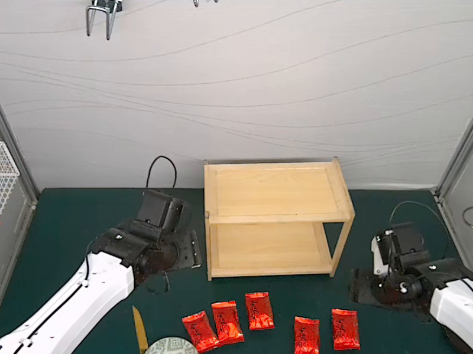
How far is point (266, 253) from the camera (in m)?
1.079
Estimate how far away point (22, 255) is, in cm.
111.1
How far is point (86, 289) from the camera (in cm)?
52.6
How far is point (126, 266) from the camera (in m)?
0.563
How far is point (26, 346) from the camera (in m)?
0.456
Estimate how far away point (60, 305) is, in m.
0.499
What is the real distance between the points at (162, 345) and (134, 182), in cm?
52.1
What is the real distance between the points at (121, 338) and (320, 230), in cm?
56.4
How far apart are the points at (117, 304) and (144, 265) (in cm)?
6.2
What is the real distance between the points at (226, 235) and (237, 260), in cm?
8.2
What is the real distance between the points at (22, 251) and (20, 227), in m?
0.135
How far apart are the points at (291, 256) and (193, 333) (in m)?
0.315
